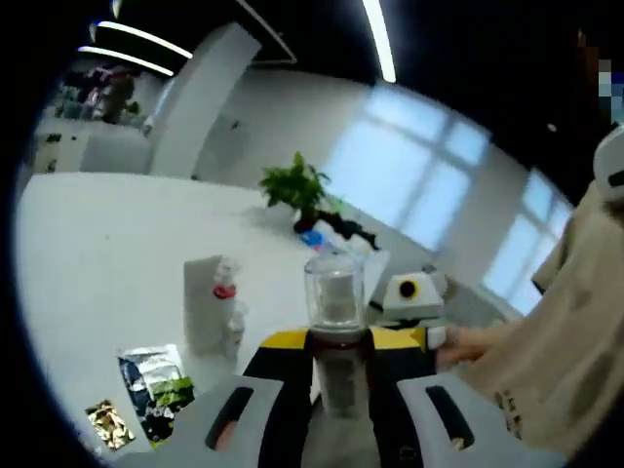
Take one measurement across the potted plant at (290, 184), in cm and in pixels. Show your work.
True size ≈ 32.3 cm
Edge pixels: (272, 167), (317, 209)
Apparent size = √((317 − 272)² + (209 − 167)²) = 62 px
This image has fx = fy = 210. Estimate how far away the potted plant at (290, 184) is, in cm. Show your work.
Distance from the camera = focal length × true size ÷ apparent size = 210 × 32.3 ÷ 62 = 109.4 cm
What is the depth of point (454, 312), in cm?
189.5
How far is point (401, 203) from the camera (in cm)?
216.2
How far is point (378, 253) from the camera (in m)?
1.499
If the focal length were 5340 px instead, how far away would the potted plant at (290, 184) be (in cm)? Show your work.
Distance from the camera = focal length × true size ÷ apparent size = 5340 × 32.3 ÷ 62 = 2782.0 cm
